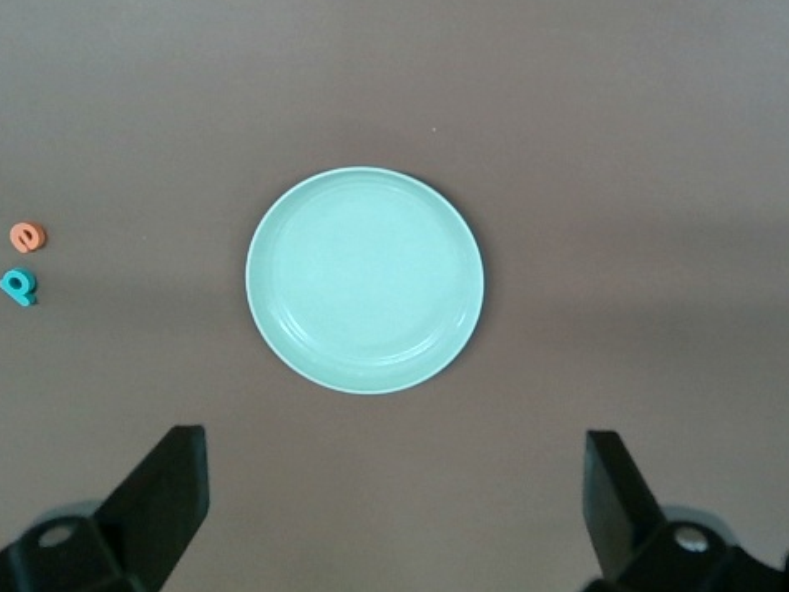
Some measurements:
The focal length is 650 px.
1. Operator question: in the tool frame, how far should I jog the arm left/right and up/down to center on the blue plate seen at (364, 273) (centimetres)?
5.4 cm to the left / 4.0 cm down.
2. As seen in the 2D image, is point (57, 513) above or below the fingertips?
Below.
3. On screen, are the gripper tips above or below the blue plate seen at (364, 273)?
Below.
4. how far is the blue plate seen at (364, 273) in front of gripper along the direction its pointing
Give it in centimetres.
~39.0 cm.
